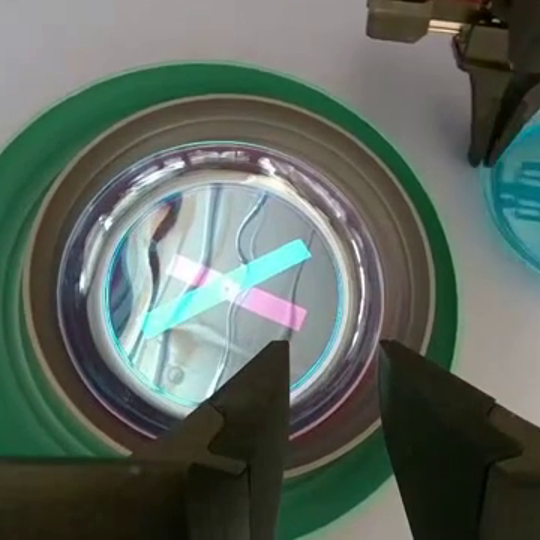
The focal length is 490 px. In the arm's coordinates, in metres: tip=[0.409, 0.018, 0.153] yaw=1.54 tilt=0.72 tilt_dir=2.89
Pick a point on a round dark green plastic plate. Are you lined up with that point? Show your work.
Round dark green plastic plate: pixel (27, 425)
Going straight down, the gripper lands at: (250, 411)
Gap right in the image ≈ -0.099 m
Gap up in the image ≈ -0.010 m
Image right, in the arm's axes = (cos(yaw), sin(yaw)) = (cos(1.54), sin(1.54)) = (0.031, 1.000)
Image up, in the arm's axes = (-sin(yaw), cos(yaw)) = (-1.000, 0.031)
Move = gap right · image right + gap up · image up = -0.099 · (0.031, 1.000) + (-0.010) · (-1.000, 0.031) = (0.007, -0.099) m
New position = tip + move = (0.409, 0.018) + (0.007, -0.099) = (0.416, -0.081) m
Distance to move = √(0.007² + (-0.099)²) = 0.099 m
Lined up (within 0.02 m)? 0.099 ≥ 0.02, so no
